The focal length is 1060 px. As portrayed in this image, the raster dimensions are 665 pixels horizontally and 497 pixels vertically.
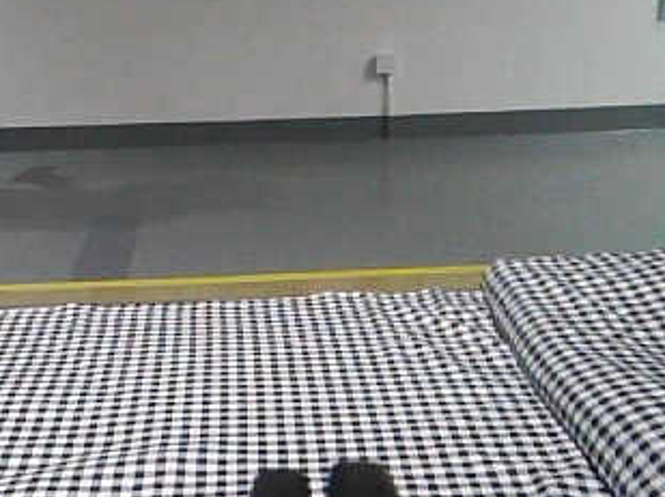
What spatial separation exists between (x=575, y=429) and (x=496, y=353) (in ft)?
0.79

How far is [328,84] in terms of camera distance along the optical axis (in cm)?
480.6

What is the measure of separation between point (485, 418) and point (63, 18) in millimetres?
3915

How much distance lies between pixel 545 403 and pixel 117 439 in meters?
0.47

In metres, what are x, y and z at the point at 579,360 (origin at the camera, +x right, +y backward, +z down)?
(0.274, -1.181, 0.124)

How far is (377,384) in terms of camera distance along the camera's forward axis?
1260 mm

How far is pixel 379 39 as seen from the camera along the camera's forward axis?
475.1cm

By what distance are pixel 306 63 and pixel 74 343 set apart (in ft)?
11.50

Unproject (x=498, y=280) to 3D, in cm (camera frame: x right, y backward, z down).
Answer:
(22.7, -145.8, 4.5)

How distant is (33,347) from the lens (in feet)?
4.55

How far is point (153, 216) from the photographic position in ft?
12.39

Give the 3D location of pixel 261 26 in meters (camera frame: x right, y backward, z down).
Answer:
(-0.313, -4.705, -0.975)

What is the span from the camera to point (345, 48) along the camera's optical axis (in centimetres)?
475.4

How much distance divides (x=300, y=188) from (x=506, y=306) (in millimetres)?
2734

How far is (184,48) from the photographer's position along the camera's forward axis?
471.5 cm

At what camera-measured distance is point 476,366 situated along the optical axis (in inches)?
51.22

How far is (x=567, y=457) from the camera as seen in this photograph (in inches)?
42.43
